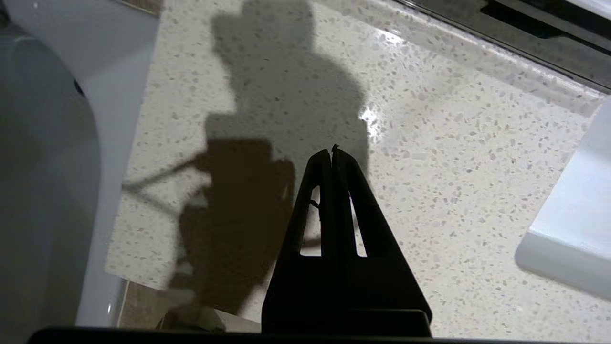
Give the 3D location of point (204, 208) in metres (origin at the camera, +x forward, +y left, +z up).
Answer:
(0.251, 0.083, -0.026)

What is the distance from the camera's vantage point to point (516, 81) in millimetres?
221

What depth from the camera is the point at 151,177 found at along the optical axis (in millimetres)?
246

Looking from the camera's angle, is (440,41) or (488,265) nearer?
(440,41)

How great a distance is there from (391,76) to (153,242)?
0.233 metres

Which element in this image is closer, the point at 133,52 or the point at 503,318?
the point at 503,318

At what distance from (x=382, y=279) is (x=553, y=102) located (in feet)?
0.759

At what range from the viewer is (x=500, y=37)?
20.1 cm

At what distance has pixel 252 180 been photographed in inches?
9.62

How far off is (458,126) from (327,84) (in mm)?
103

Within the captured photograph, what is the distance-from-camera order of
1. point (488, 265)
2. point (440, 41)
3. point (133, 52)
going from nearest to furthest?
1. point (440, 41)
2. point (488, 265)
3. point (133, 52)

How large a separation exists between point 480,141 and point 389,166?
0.230 feet

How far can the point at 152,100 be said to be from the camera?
231 mm

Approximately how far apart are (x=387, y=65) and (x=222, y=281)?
220 millimetres

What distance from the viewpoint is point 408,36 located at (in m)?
0.215

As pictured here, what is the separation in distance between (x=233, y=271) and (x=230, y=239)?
30 millimetres

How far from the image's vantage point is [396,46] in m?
0.217

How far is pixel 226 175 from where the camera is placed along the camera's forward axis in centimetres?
24.4

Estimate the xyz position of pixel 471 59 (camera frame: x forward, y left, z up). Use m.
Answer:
(0.218, -0.117, 0.083)

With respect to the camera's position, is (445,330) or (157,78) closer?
(157,78)

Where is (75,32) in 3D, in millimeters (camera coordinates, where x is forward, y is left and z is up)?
(443, 334, 209)

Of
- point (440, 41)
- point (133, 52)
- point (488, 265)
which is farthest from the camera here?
point (133, 52)

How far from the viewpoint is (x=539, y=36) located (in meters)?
0.177
